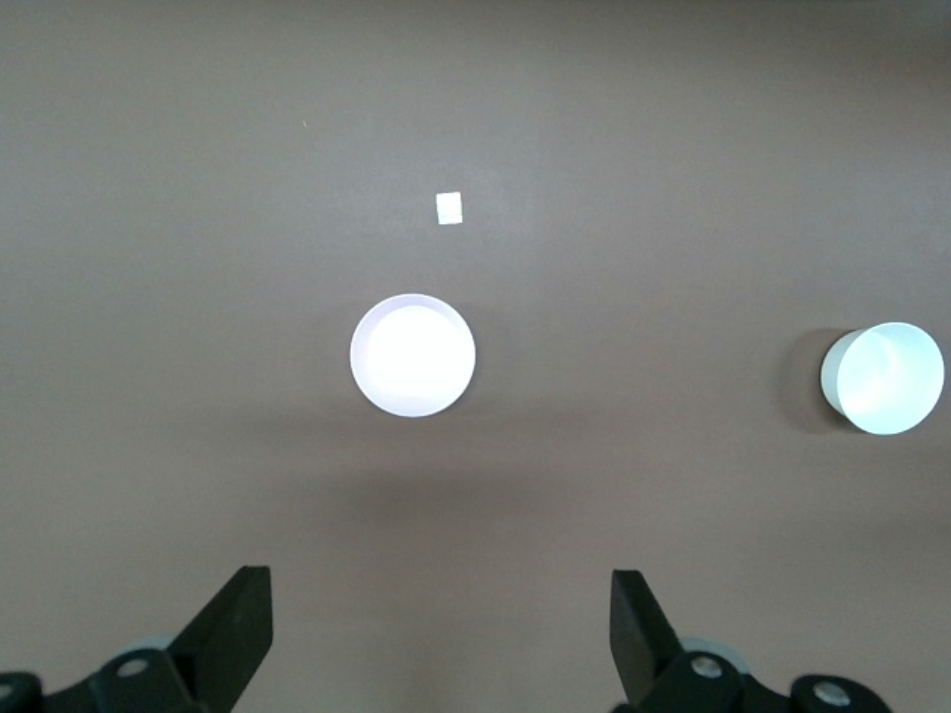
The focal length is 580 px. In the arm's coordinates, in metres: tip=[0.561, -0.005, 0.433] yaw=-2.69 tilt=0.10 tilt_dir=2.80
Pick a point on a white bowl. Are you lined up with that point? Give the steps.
White bowl: at (410, 345)
Where the gripper would land: (442, 357)
Gap right in the image ≈ -0.032 m
Gap up in the image ≈ 0.014 m
Image right, in the arm's axes = (cos(yaw), sin(yaw)) = (cos(-2.69), sin(-2.69)) = (-0.900, -0.436)
Image up, in the arm's axes = (-sin(yaw), cos(yaw)) = (0.436, -0.900)
Move = gap right × image right + gap up × image up = -0.032 × (-0.900, -0.436) + 0.014 × (0.436, -0.900) = (0.035, 0.001) m
Goal = tip + move = (0.561, -0.005) + (0.035, 0.001) = (0.596, -0.004) m
Length of the move = √(0.035² + 0.001²) = 0.035 m
Lined up (within 0.02 m)? 0.035 ≥ 0.02, so no
